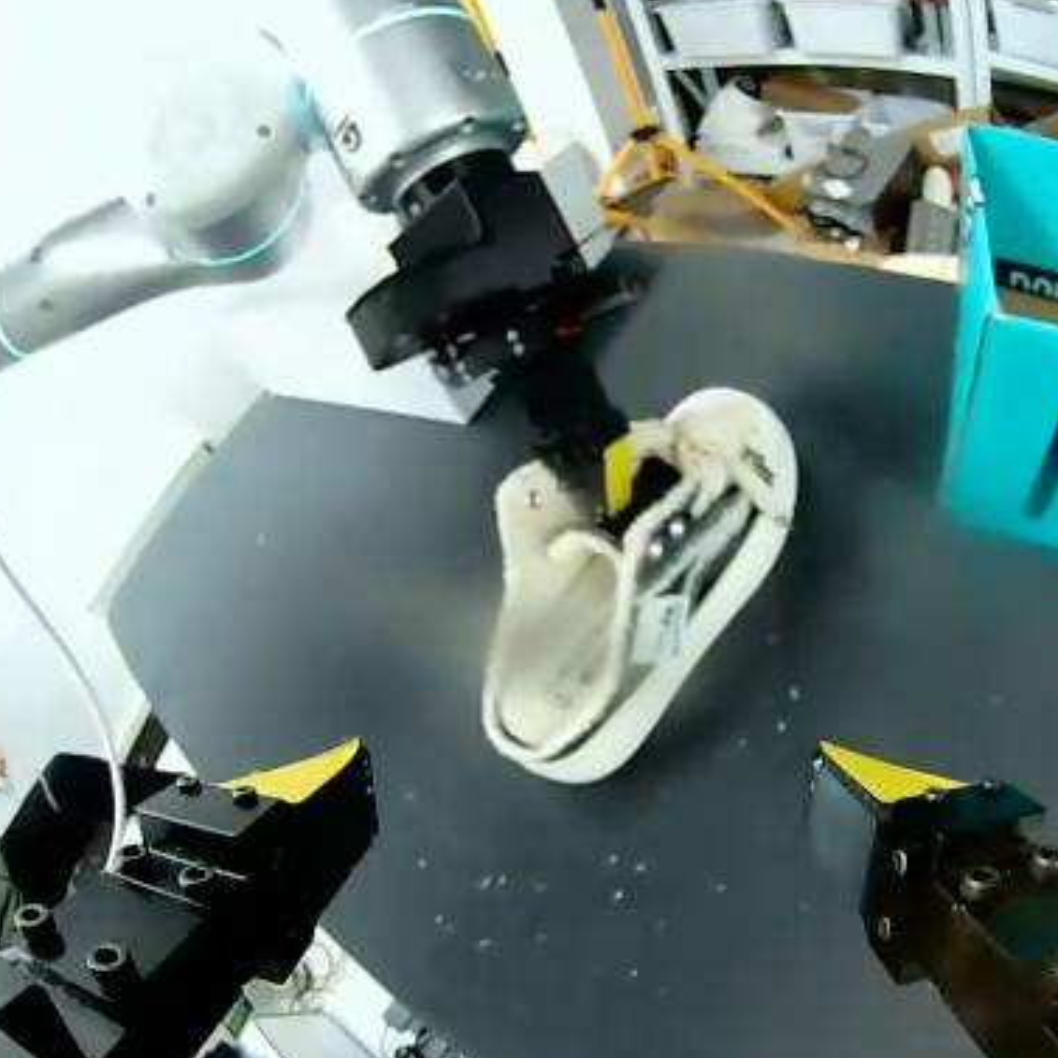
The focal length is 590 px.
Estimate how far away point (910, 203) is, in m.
1.36
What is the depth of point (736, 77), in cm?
183.6
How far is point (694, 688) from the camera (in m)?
0.32
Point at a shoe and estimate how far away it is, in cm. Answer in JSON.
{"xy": [708, 554], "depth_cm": 29.8}
